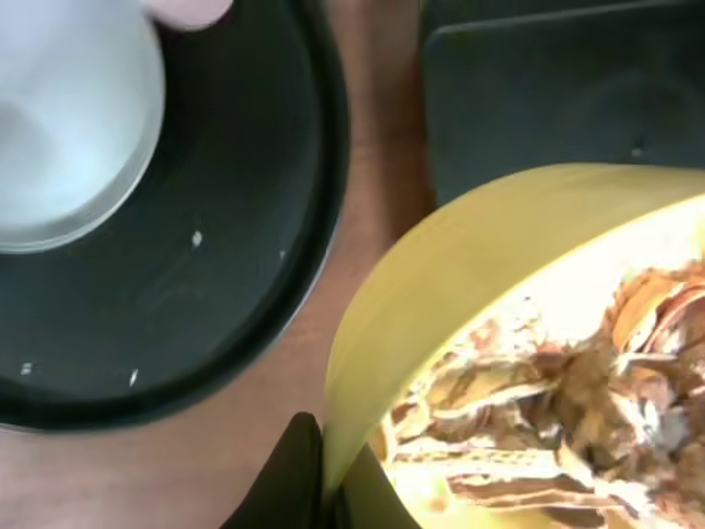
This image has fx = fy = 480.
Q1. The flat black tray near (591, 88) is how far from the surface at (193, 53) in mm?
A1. approx. 241 mm

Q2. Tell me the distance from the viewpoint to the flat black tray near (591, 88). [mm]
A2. approx. 293 mm

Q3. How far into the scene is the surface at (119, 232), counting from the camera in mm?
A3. approx. 293 mm

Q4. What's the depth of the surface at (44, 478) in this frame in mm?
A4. approx. 312 mm

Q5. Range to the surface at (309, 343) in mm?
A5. approx. 309 mm

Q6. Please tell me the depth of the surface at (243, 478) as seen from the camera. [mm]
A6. approx. 317 mm

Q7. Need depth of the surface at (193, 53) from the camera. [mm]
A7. approx. 284 mm

